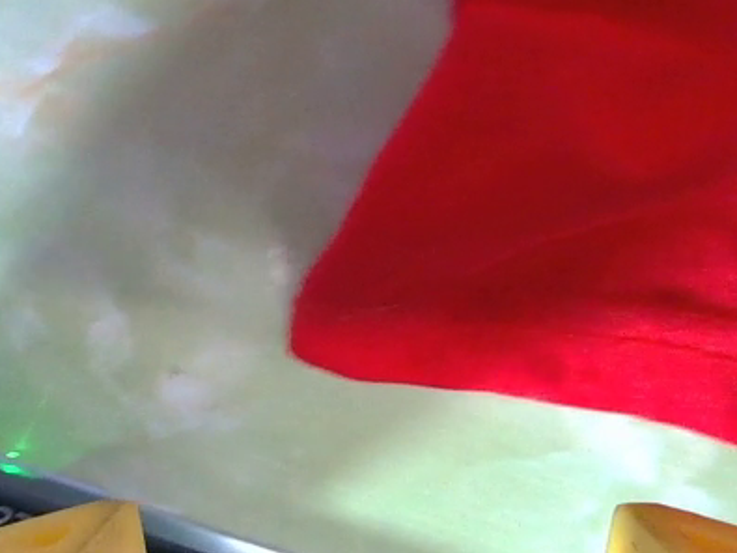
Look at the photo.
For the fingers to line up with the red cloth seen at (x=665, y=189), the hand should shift 43 mm right.
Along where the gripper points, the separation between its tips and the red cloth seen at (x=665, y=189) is 32 mm.
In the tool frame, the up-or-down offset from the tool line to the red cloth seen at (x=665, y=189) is 30 mm up.
